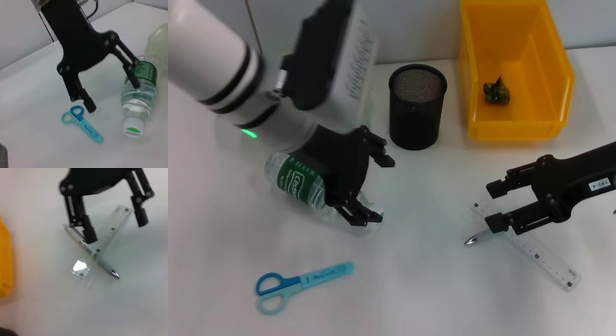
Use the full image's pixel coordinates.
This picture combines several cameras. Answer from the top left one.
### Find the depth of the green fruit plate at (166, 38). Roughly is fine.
19 in

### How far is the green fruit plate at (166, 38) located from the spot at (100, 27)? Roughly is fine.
13 in

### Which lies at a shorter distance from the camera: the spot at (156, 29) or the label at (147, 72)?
the label at (147, 72)

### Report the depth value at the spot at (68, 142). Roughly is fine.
16 in

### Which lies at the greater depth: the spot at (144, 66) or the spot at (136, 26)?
the spot at (136, 26)

